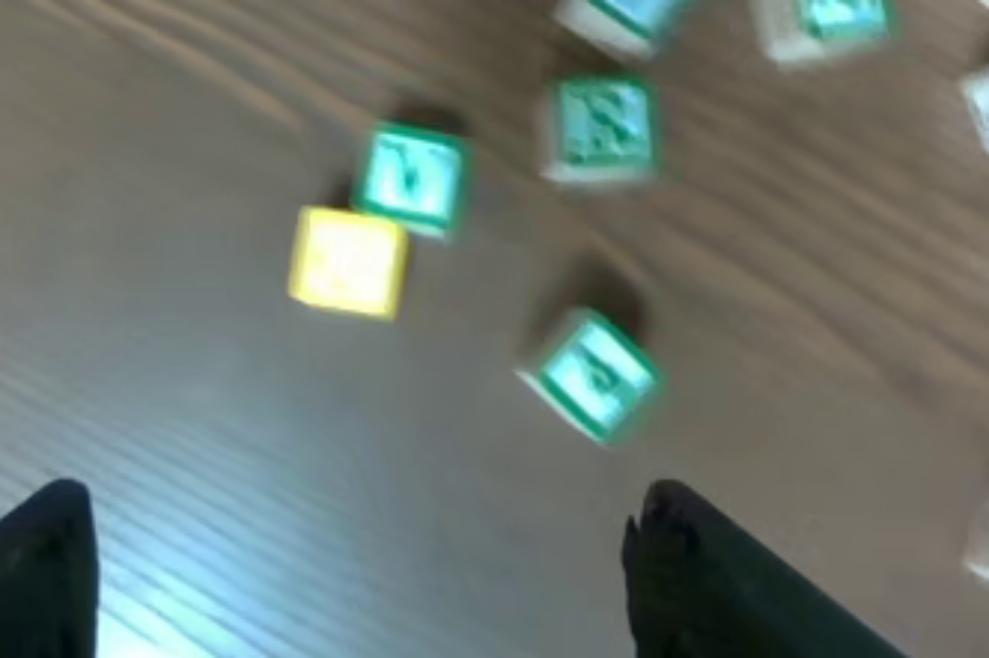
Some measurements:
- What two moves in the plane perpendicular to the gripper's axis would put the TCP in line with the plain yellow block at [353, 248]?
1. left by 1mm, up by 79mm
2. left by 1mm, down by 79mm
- 2.
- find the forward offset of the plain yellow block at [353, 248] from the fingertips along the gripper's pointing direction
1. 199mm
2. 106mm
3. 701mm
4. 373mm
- 1.
